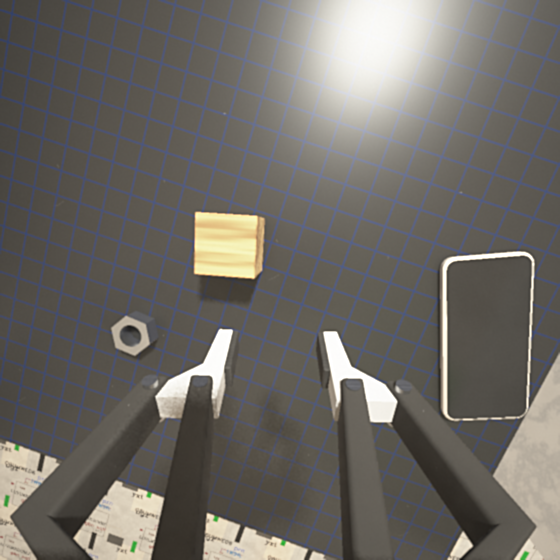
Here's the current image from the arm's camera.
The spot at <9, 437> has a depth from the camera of 0.32 m.
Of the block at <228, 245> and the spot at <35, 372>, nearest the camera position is the block at <228, 245>.
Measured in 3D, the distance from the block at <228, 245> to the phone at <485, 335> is 0.22 m.
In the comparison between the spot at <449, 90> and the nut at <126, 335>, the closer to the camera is the spot at <449, 90>.
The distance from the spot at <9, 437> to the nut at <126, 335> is 0.18 m.
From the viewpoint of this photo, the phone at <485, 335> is 0.25 m away.
